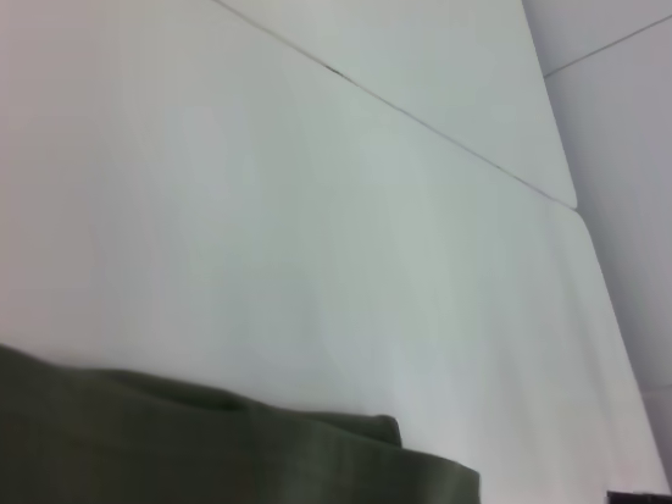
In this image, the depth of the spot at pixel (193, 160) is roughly 13.0 in.
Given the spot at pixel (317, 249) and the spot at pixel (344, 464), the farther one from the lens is the spot at pixel (317, 249).
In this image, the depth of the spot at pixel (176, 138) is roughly 12.8 in.
